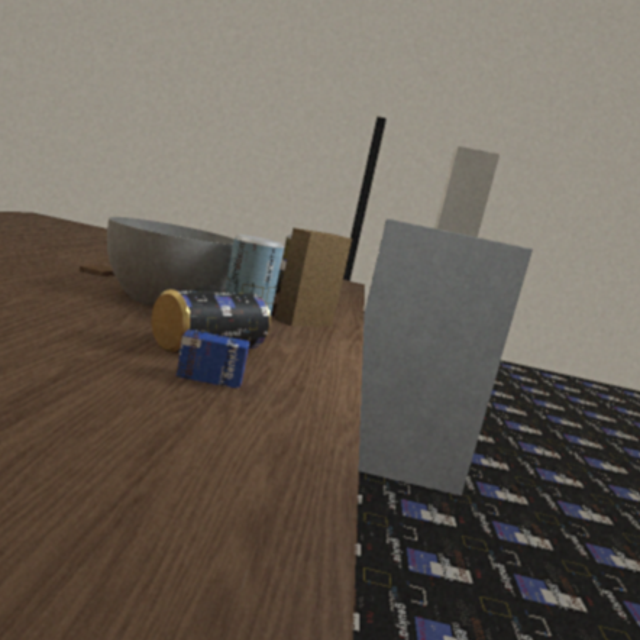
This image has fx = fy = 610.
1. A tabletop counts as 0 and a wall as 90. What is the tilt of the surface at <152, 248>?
86°
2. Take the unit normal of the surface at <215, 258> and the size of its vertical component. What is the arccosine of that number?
86°
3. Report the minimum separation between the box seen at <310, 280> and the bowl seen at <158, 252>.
6.7 cm
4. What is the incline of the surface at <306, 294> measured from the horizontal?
89°
